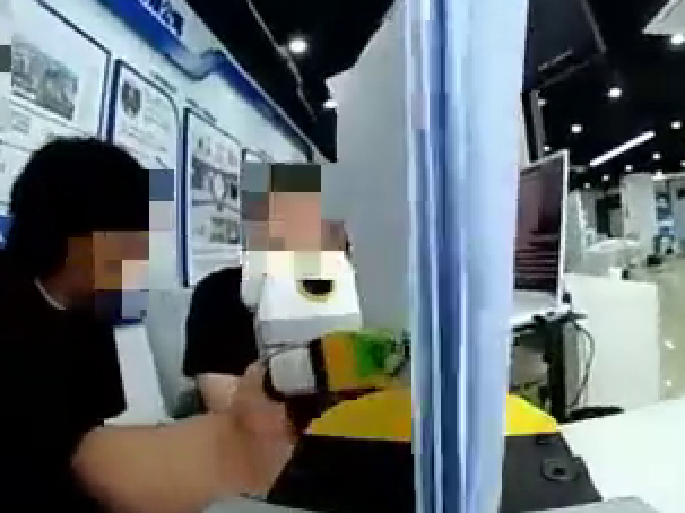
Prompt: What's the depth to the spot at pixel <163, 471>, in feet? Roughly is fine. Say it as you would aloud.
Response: One foot

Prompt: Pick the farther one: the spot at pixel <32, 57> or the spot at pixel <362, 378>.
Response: The spot at pixel <32, 57>

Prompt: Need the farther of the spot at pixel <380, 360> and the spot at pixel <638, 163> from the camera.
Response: The spot at pixel <638, 163>

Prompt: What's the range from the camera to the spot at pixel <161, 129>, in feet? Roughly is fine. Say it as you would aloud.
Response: Eight feet

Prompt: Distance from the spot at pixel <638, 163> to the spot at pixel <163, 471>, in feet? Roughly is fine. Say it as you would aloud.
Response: Eighteen feet

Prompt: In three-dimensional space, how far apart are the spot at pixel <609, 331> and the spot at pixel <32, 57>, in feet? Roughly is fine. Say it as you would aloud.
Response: Eight feet

